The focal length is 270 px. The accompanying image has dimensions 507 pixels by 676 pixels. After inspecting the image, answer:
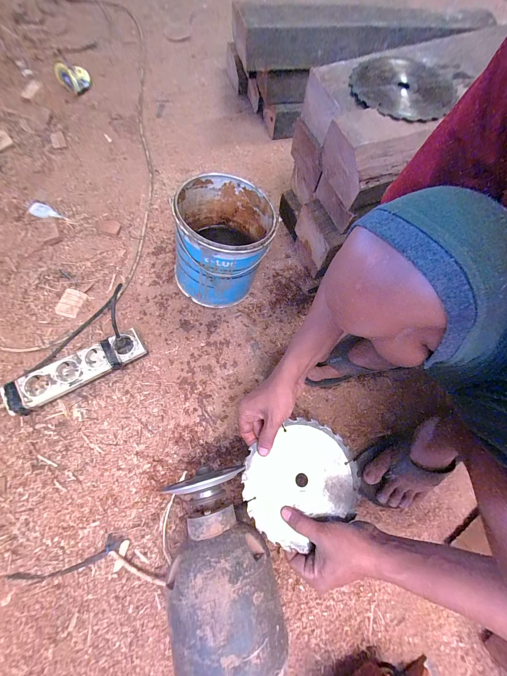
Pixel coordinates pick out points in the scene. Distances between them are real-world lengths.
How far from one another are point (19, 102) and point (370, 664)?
1650mm

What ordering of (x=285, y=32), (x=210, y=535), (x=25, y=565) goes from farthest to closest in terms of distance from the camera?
(x=285, y=32) > (x=25, y=565) > (x=210, y=535)

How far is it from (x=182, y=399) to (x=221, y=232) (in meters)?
0.393

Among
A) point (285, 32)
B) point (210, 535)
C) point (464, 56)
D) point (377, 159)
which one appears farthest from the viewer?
point (285, 32)

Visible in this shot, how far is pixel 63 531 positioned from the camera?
0.478m

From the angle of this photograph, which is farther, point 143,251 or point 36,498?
point 143,251

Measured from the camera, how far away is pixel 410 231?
17.3 cm

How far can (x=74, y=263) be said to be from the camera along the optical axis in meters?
0.667

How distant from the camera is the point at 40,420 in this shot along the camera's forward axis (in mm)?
537

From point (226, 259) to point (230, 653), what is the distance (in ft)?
1.661

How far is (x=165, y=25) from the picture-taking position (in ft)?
3.639

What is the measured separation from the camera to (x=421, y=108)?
1.447 ft

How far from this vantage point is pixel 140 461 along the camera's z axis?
0.517 m

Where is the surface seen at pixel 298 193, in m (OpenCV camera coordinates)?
(0.112, -0.359, 0.671)

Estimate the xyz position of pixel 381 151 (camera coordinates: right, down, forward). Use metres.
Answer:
(0.198, -0.288, 0.417)

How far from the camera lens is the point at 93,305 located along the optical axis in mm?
637

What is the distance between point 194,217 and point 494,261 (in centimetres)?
54.5

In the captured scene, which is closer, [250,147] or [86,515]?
[86,515]

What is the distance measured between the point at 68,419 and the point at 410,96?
2.785ft

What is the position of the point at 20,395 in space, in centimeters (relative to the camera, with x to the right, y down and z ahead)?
(-42.5, 10.4, 49.9)

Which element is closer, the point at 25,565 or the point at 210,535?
the point at 210,535

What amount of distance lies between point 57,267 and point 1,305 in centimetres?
14.5

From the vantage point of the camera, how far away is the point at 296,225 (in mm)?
616
